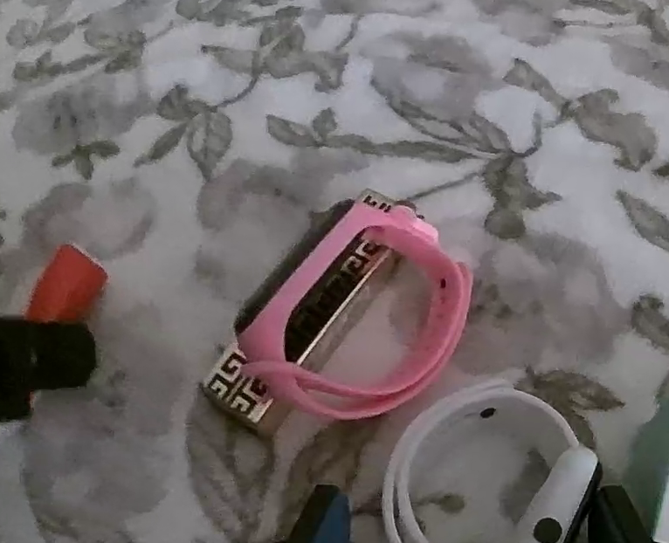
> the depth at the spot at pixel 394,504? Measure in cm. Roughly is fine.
About 12 centimeters.
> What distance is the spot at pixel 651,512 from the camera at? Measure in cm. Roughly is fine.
About 9 centimeters.
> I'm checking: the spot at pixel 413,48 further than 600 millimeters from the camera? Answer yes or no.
No.
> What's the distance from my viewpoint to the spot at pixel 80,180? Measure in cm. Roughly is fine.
About 21 centimeters.
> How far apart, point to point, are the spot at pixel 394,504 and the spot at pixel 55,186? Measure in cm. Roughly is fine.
About 19 centimeters.
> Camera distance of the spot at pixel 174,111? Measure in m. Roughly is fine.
About 0.23 meters.
